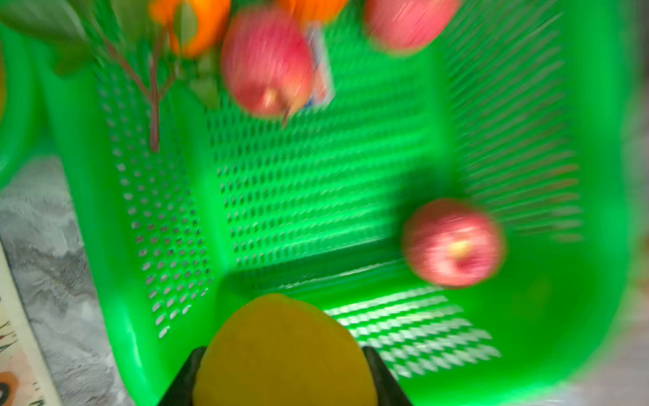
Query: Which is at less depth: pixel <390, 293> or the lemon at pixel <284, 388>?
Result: The lemon at pixel <284, 388>.
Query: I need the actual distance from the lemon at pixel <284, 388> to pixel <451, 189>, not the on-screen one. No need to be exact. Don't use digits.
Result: Twenty-two centimetres.
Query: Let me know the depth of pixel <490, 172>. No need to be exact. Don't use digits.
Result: Twenty-two centimetres.
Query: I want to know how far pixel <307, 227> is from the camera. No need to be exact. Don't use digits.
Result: Twenty-three centimetres.
